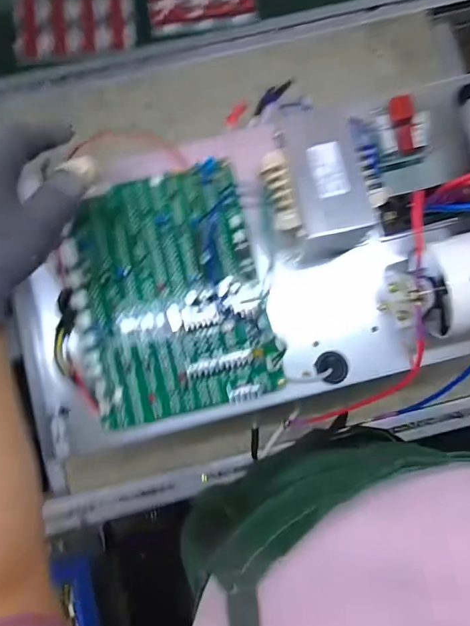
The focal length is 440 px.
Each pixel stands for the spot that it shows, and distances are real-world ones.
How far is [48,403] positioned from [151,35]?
594 millimetres

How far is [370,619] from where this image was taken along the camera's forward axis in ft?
0.598

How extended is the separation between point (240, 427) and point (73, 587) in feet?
0.951

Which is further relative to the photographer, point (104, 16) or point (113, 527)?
point (104, 16)

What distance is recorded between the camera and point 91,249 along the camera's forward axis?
387 mm

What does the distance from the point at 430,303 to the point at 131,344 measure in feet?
0.830

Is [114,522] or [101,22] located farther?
[101,22]

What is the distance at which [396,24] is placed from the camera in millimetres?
677

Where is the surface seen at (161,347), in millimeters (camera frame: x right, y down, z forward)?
(-63, 30, 378)

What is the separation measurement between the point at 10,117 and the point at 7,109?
2.2cm

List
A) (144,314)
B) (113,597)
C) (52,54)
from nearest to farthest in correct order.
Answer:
(144,314) < (113,597) < (52,54)

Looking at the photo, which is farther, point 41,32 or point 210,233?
point 41,32

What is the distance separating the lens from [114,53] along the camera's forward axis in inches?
27.16

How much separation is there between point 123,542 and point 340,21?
860 mm

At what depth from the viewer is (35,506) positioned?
0.988 ft

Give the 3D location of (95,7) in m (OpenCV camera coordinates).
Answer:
(-0.217, -0.480, 0.691)

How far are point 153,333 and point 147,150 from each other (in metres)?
0.171

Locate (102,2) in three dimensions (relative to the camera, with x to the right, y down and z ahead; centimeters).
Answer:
(-20.7, -48.9, 69.2)

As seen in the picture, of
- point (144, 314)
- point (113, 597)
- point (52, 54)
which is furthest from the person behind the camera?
point (52, 54)

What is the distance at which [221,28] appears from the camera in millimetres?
683

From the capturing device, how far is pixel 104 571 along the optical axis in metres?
0.600

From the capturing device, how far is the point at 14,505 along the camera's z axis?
0.949 ft

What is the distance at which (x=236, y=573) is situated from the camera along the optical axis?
0.220 m
